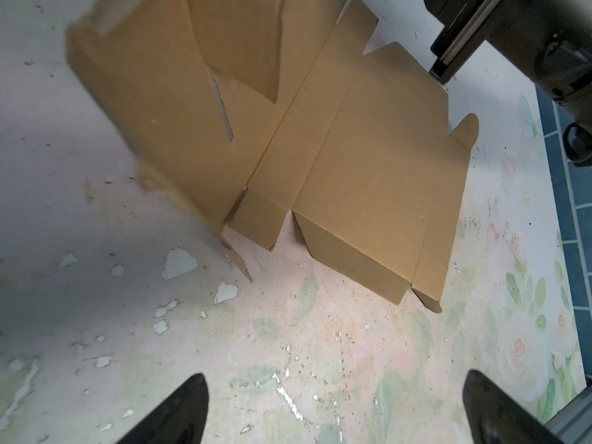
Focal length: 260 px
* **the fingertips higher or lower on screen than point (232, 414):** higher
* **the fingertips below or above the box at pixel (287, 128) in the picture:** below
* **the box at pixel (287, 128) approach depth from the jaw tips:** 0.18 m
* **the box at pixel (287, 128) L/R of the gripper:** left
